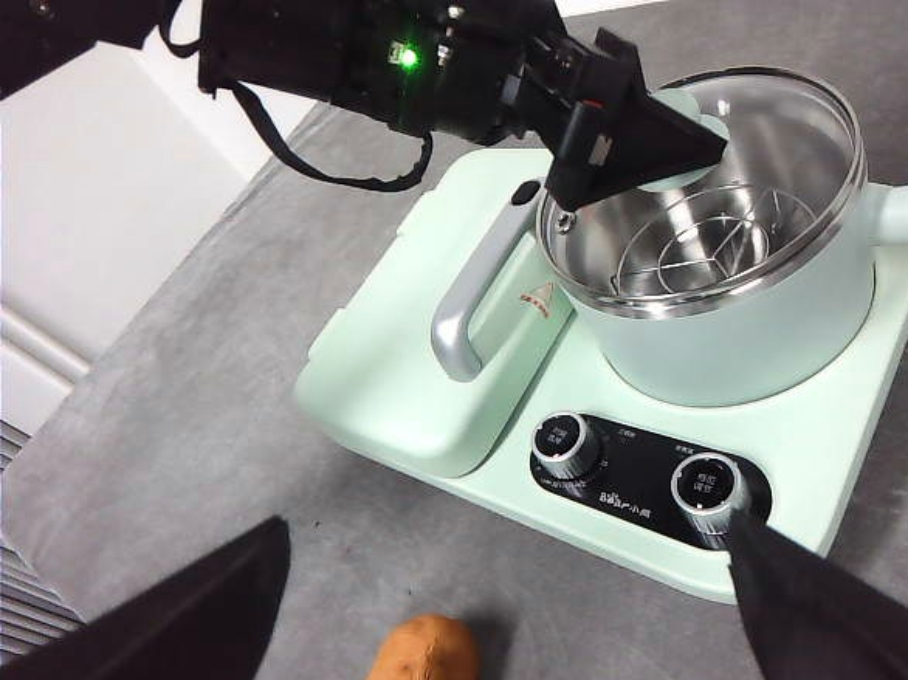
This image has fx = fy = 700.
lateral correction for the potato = 44 mm to the left.
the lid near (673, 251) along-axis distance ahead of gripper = 286 mm.
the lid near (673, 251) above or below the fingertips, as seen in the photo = Above.
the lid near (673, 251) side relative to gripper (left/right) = Right.
